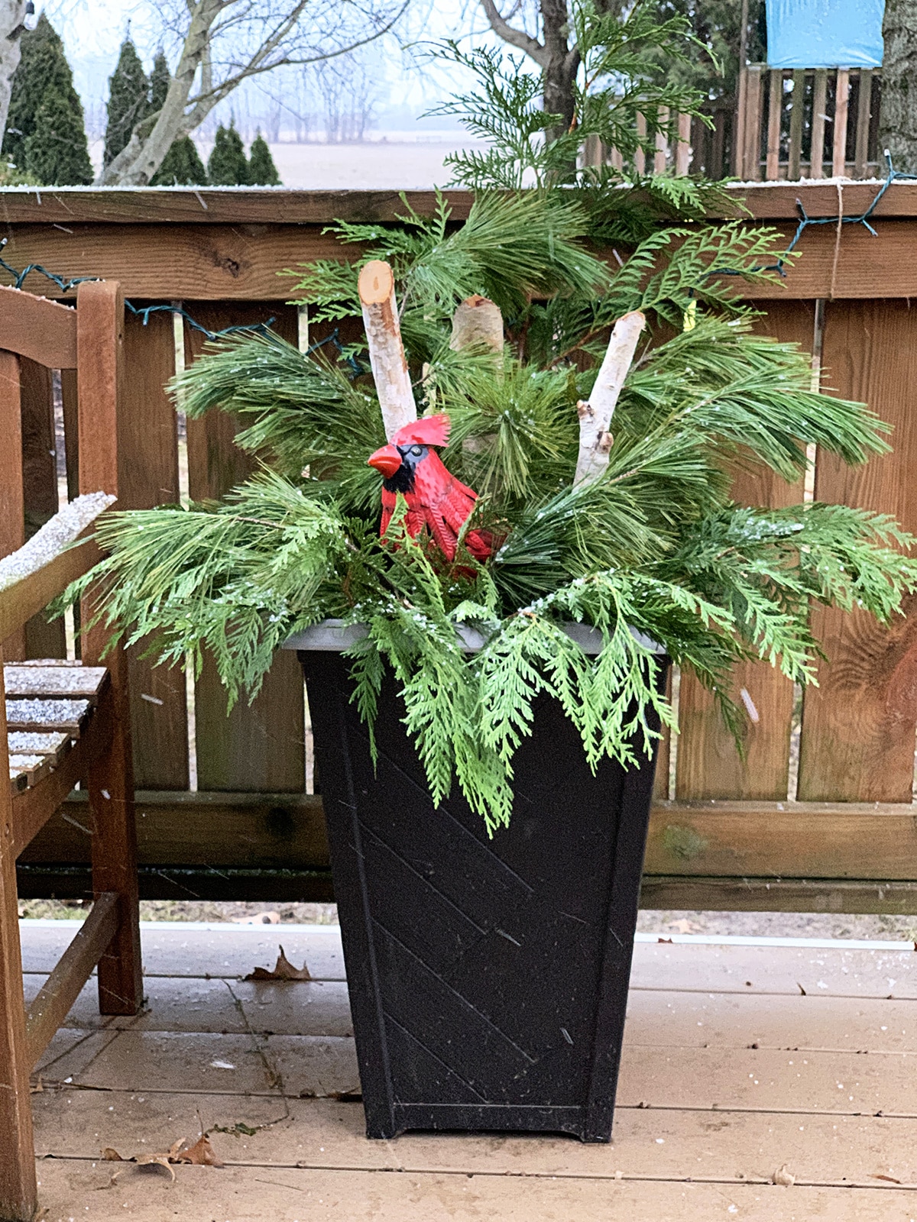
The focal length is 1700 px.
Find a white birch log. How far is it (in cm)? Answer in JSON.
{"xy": [387, 346], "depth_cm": 172.2}
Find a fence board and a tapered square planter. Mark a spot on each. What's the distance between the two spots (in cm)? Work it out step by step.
Fence board: at (756, 680), depth ~ 220.0 cm
Tapered square planter: at (478, 918), depth ~ 176.8 cm
Offset in the image plane ~ 43.1 cm
Depth offset = 220.0 - 176.8 = 43.2 cm
Distance = sqrt(offset in the image plane**2 + depth offset**2) = sqrt(43.1**2 + 43.2**2) = 61.0 cm
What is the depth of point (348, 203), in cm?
210.2
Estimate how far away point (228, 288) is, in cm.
213.1
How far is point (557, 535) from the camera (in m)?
1.707
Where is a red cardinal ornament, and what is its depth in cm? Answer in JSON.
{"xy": [427, 488], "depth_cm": 167.2}
